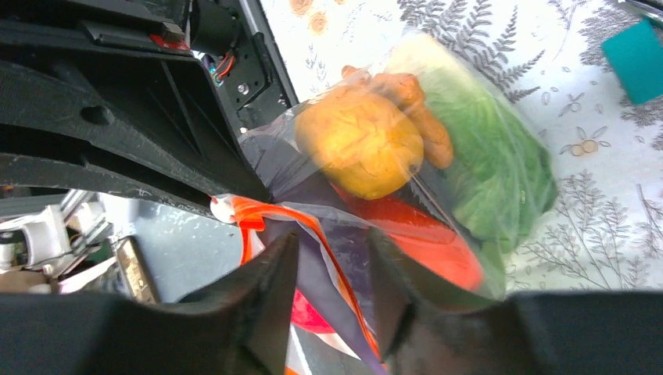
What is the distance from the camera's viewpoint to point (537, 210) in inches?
10.50

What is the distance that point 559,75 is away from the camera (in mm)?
257

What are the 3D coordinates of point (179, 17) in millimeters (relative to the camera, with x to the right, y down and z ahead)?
(-163, -183, 352)

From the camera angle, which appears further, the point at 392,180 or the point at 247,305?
the point at 392,180

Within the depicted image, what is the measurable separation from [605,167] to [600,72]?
0.228 ft

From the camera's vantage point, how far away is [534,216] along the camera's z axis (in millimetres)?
268

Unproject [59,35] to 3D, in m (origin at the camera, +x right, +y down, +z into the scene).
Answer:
(-0.098, -0.055, 0.119)

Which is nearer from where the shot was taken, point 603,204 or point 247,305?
point 247,305

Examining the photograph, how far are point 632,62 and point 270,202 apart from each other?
0.255 metres

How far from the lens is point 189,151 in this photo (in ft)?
0.493

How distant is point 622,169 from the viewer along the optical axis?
0.242 meters

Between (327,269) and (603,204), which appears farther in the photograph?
(603,204)

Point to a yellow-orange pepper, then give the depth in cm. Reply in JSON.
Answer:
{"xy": [360, 144], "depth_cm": 17.7}

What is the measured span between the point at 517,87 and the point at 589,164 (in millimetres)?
81

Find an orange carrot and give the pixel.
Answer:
(417, 109)

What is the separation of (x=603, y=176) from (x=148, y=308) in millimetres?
306

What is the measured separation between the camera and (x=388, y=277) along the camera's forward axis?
0.092 m

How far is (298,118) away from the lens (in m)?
0.192

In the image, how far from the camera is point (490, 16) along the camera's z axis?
0.279 m
